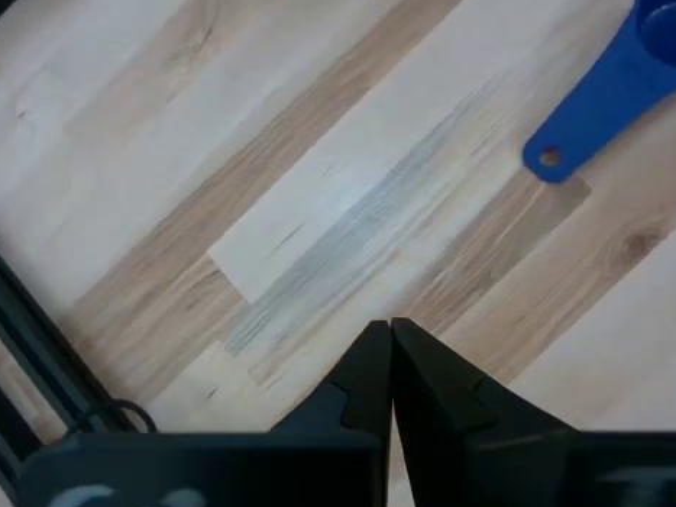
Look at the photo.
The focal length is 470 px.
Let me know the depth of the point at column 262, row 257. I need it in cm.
28.4
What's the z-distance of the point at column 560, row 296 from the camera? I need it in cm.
25.5
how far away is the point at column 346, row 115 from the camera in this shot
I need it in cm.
28.3
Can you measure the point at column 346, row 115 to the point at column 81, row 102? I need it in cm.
17.8
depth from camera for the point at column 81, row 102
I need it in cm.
31.2
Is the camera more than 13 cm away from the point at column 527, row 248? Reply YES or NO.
YES
